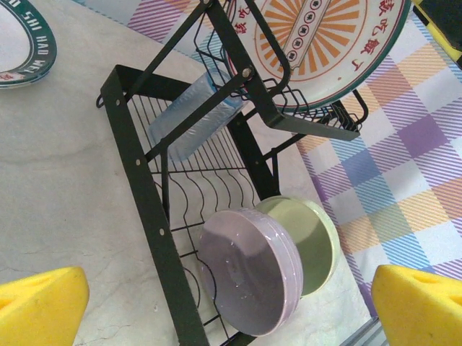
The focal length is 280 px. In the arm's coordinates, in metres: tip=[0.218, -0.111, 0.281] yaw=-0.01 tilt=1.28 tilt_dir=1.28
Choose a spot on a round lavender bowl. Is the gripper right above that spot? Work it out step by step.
Round lavender bowl: pixel (249, 277)
Going straight down, the gripper lands: below the picture
Offset right in the picture ≈ 0.216 m
Offset up in the picture ≈ 0.111 m
Picture right, in the arm's axes = (cos(yaw), sin(yaw)) = (cos(-0.01), sin(-0.01)) = (1.000, -0.010)
Picture up, in the arm's axes = (-sin(yaw), cos(yaw)) = (0.010, 1.000)
Move = offset right · picture right + offset up · picture up = 0.216 · (1.000, -0.010) + 0.111 · (0.010, 1.000) = (0.217, 0.109) m
Target = tip + move = (0.218, -0.111) + (0.217, 0.109) = (0.435, -0.002) m
Length of the move = √(0.217² + 0.109²) = 0.243 m
Lined up (within 0.02 m)? 0.243 ≥ 0.02, so no
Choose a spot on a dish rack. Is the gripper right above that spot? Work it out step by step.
Dish rack: pixel (148, 187)
Going straight down, the gripper lands: below the picture
Offset right in the picture ≈ 0.049 m
Offset up in the picture ≈ 0.181 m
Picture right, in the arm's axes = (cos(yaw), sin(yaw)) = (cos(-0.01), sin(-0.01)) = (1.000, -0.010)
Picture up, in the arm's axes = (-sin(yaw), cos(yaw)) = (0.010, 1.000)
Move = offset right · picture right + offset up · picture up = 0.049 · (1.000, -0.010) + 0.181 · (0.010, 1.000) = (0.051, 0.181) m
Target = tip + move = (0.218, -0.111) + (0.051, 0.181) = (0.269, 0.070) m
Length of the move = √(0.051² + 0.181²) = 0.188 m
Lined up (within 0.02 m)? 0.188 ≥ 0.02, so no
